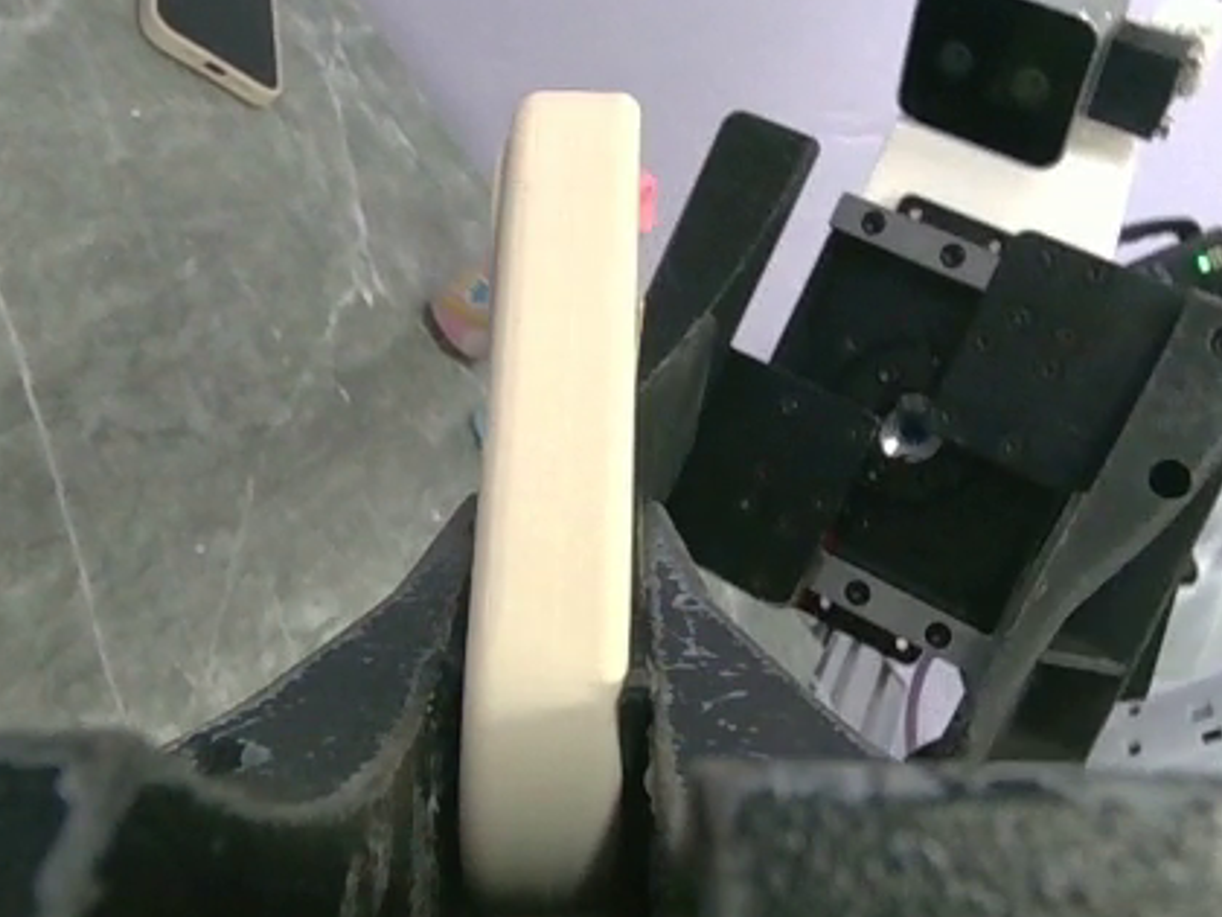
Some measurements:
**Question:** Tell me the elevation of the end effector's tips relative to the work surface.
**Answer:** About 24.7cm

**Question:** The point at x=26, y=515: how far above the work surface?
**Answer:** About 0.0cm

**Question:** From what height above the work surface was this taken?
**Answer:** About 32.0cm

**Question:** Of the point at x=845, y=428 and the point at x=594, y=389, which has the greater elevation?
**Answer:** The point at x=594, y=389

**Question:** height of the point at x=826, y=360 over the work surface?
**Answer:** About 23.8cm

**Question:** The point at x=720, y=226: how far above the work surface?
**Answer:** About 24.2cm

